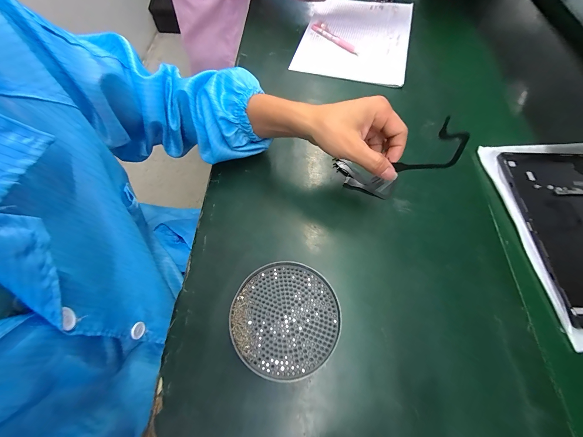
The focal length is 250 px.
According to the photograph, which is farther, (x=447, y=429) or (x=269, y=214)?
(x=269, y=214)

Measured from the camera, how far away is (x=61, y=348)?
0.199m

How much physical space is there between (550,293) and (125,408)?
52.3 centimetres

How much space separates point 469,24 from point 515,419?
2.459 ft

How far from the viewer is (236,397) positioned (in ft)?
0.794

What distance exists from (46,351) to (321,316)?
9.04 inches

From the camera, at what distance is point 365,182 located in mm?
350

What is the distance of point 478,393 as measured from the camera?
0.241m

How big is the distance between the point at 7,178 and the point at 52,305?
0.305 ft

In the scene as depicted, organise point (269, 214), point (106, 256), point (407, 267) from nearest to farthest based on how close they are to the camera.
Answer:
point (106, 256) < point (407, 267) < point (269, 214)

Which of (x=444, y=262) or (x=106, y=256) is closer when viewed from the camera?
(x=106, y=256)

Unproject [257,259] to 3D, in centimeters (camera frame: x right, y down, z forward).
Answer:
(-4.1, 5.0, 30.1)

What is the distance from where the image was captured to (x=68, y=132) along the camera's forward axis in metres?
0.202

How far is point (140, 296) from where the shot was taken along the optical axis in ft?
0.987

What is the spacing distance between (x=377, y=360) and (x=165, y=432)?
21.1cm

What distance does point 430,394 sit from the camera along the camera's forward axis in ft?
0.793

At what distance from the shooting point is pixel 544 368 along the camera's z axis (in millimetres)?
256

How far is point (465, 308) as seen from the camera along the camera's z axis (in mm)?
276

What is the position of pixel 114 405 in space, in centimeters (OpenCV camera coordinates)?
(-20.5, 21.7, 28.9)

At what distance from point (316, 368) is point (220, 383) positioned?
96 millimetres

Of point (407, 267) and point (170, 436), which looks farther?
point (407, 267)

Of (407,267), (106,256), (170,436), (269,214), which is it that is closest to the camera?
(170,436)

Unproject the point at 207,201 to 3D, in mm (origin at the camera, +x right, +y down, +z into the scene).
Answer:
(-114, -23, 340)
